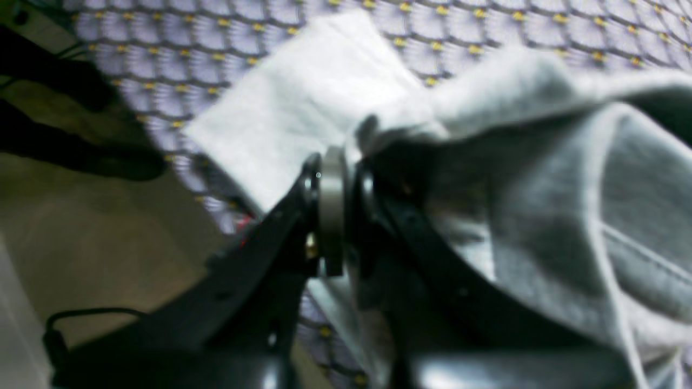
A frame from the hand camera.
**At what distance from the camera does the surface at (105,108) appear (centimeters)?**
98.0cm

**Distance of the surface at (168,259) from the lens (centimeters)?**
95.0cm

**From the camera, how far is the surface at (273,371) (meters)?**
0.038m

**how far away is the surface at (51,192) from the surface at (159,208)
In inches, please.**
15.4in

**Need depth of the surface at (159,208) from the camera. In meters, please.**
0.958m

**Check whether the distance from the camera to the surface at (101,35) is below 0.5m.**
yes

